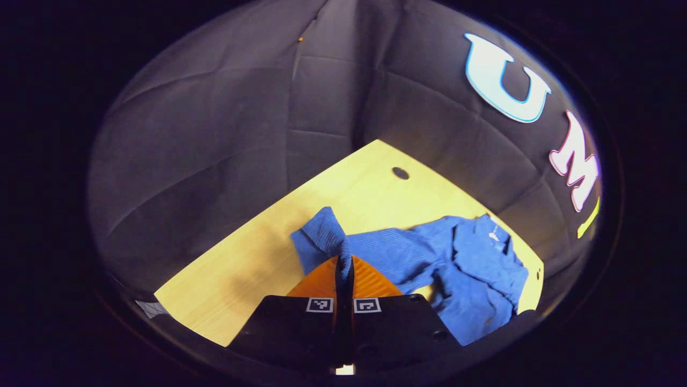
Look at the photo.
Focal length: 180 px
- pixel (290, 228) camera distance: 259 mm
- pixel (249, 243) z-depth: 219 mm
- pixel (352, 217) vs pixel (408, 83) nearer camera: pixel (352, 217)
- range to pixel (461, 212): 410 mm
- pixel (461, 212) to pixel (352, 217) straight line: 340 mm
- dist pixel (290, 228) to pixel (441, 263): 281 mm
- pixel (265, 293) depth (from camera): 173 mm
- range to pixel (441, 263): 260 mm
